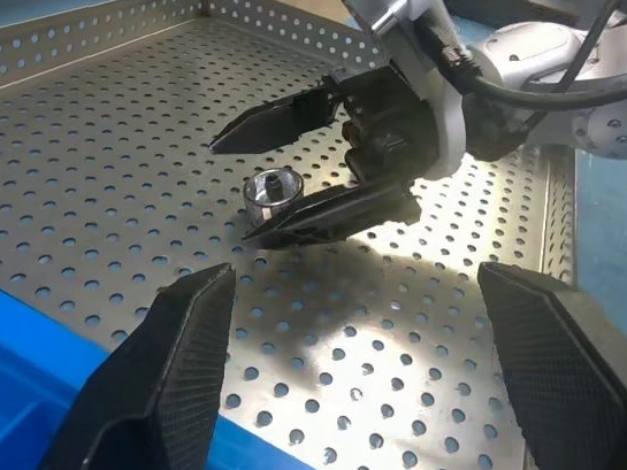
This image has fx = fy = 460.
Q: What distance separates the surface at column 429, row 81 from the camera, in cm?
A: ~19.9 centimeters
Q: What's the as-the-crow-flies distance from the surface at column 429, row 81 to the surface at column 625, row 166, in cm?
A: ~29.8 centimeters
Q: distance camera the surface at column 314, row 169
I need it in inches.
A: ~12.6 inches
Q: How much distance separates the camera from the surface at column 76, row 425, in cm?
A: ~5.7 centimeters
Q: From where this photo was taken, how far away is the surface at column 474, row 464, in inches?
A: ~7.0 inches
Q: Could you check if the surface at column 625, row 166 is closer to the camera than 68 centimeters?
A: yes
